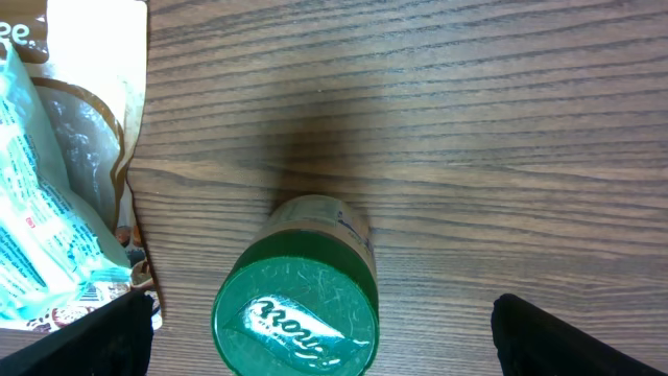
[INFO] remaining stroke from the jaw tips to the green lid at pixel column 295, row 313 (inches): 0.8
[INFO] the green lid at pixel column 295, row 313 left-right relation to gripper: left
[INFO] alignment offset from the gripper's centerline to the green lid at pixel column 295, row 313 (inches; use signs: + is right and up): (-0.5, -0.9)
